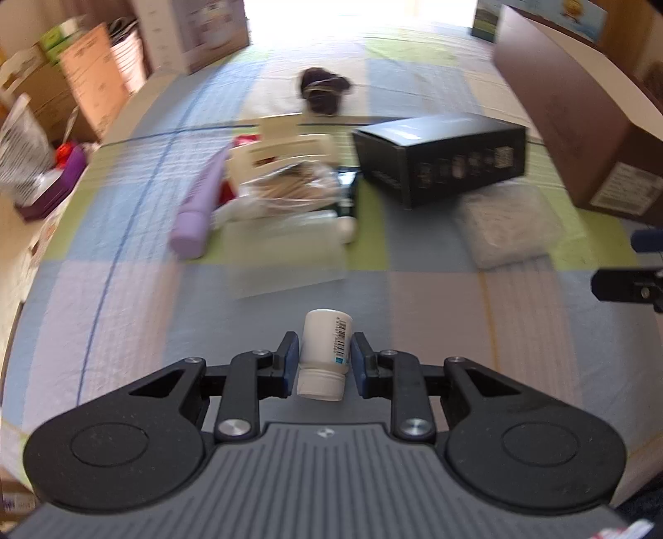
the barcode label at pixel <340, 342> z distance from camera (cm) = 14
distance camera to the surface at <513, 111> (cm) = 31
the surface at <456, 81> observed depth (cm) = 34
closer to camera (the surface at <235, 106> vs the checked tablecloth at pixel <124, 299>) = checked tablecloth at pixel <124, 299>
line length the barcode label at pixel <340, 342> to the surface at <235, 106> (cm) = 30
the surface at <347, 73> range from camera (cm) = 34
